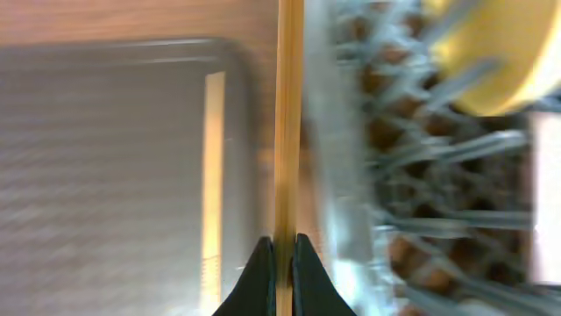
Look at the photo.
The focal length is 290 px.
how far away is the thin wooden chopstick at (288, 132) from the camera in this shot Approx. 8.2 centimetres.
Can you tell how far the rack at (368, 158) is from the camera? Approx. 25.2 centimetres.
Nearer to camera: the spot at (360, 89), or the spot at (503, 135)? The spot at (503, 135).
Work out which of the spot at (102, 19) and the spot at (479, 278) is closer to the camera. The spot at (479, 278).
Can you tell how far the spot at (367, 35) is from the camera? Approx. 26.9 centimetres.
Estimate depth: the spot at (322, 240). Approx. 25.1 centimetres.
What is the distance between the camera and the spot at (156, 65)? Approx. 27.2 centimetres.
